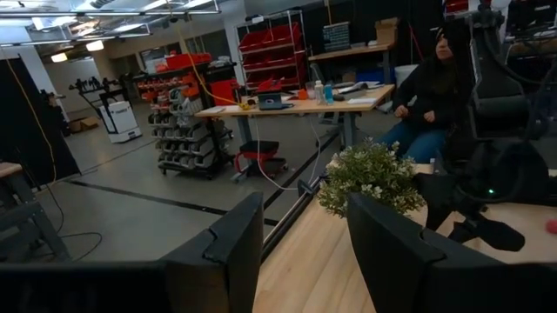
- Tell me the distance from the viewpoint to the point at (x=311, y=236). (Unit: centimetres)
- 67.4 centimetres
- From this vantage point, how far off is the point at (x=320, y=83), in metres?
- 2.484 metres
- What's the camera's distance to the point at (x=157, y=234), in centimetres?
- 254.1 centimetres
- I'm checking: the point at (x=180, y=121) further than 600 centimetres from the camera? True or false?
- False
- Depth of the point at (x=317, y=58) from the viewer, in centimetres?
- 497.8 centimetres
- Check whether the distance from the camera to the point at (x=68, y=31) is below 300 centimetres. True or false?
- False
